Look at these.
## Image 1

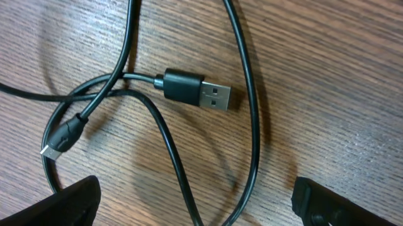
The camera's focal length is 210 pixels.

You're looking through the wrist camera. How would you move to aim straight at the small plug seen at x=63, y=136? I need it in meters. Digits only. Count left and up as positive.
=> +0.066, +0.020
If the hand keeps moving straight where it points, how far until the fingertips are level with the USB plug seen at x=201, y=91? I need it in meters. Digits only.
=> 0.012
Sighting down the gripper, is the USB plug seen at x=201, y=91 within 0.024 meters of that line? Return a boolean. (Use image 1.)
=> False
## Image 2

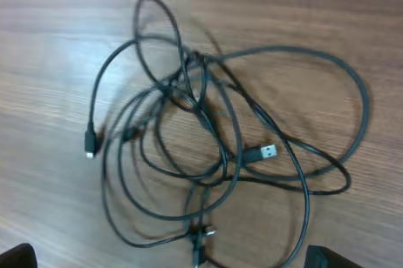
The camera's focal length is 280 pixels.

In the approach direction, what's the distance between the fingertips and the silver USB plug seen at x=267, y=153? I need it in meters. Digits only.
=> 0.159
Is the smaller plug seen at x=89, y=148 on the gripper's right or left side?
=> left
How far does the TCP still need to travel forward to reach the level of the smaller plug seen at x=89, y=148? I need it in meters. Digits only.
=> 0.213
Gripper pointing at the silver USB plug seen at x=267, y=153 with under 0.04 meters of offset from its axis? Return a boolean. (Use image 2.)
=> False
